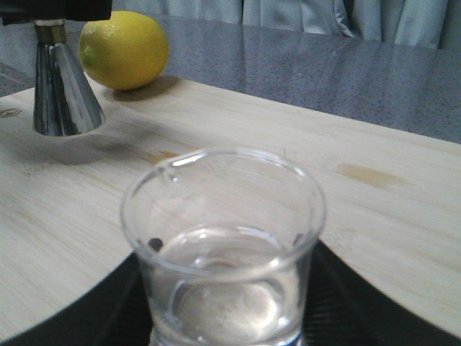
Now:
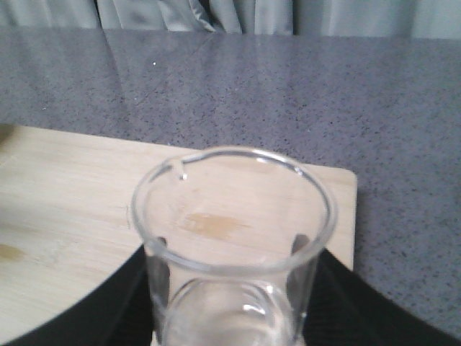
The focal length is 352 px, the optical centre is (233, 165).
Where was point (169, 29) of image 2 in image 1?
[306, 30]
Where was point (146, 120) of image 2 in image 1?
[288, 96]
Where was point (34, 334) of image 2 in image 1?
on the gripper
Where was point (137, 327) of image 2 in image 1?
on the gripper
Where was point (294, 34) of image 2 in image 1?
[439, 48]
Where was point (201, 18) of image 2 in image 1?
[342, 22]
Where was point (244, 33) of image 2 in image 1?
[383, 42]
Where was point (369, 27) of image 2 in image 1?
out of view
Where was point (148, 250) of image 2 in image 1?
on the gripper
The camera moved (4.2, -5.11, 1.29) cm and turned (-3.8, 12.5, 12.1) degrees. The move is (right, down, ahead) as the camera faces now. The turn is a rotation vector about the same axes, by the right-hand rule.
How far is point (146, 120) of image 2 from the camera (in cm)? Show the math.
In image 1: (288, 96)
Lens distortion: small
Corrected for the turn = (288, 96) rotated by (3.8, -12.5, -12.1) degrees = (193, 70)
Shift in y = 70 - 120 = -50 px
Pixels from centre = 70 - 165 = -95 px
Depth = (focal length * move down - pixels from centre * move ahead) / shift = (352 * (-5.11) - (-95) * 1.29) / (-50) = (-1798.72 - (-122.55)) / (-50) = -1676.17 / (-50) = 33.5 cm
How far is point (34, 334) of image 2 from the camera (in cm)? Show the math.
In image 1: it moves with the camera, so can't triangulate
Estimated depth ≈ 6.4 cm
